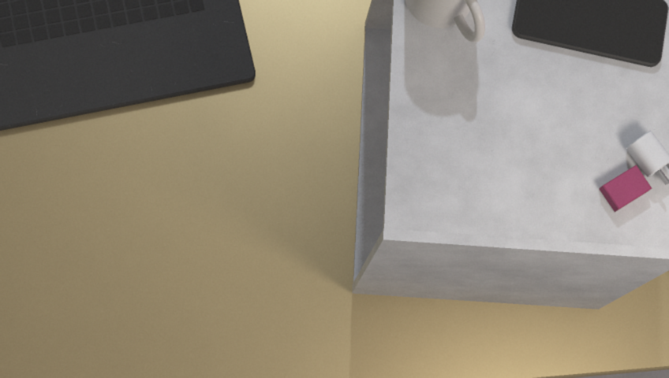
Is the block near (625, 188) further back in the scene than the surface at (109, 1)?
No
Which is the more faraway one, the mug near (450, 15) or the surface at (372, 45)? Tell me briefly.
The surface at (372, 45).
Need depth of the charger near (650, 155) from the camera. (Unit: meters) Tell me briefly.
1.23 meters, roughly.
